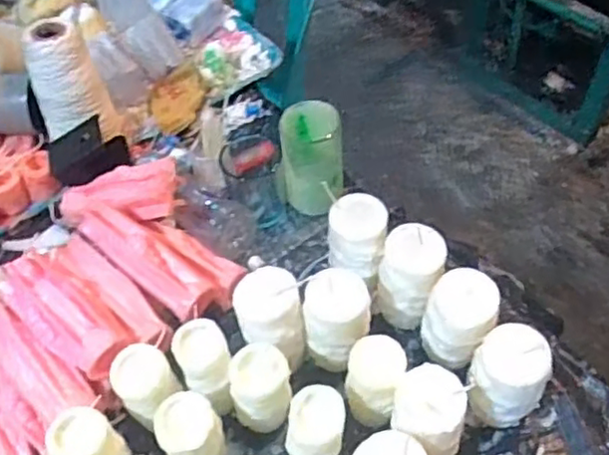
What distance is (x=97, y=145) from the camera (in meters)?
0.80

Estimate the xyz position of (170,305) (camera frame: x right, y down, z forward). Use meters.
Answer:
(-0.136, 0.079, 0.677)

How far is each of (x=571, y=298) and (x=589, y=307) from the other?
4.0 cm

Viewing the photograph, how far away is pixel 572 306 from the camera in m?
1.42

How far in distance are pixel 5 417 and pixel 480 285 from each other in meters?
0.46

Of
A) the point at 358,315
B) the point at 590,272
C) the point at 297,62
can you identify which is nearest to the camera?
the point at 358,315

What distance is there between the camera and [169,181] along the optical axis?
720 millimetres

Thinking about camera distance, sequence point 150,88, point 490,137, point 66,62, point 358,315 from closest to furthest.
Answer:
point 358,315
point 66,62
point 150,88
point 490,137

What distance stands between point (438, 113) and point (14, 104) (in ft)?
4.20

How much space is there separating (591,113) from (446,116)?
0.38 metres

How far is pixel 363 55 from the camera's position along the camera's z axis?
1.93 m

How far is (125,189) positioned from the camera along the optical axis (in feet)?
2.49

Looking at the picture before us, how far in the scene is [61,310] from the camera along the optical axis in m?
0.64

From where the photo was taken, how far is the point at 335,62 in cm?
197.9

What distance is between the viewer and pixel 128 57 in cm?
90.7

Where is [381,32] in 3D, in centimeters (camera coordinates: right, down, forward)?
(24.1, -61.3, 208.9)

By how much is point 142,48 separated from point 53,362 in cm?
47.2

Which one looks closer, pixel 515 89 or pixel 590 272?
pixel 590 272

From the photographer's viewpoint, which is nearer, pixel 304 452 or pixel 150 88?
pixel 304 452

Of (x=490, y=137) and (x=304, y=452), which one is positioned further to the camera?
(x=490, y=137)

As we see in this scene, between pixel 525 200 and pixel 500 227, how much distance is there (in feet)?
0.34

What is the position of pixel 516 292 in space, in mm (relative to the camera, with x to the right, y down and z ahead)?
(352, 107, 1104)

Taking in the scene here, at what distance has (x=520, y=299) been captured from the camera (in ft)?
3.59
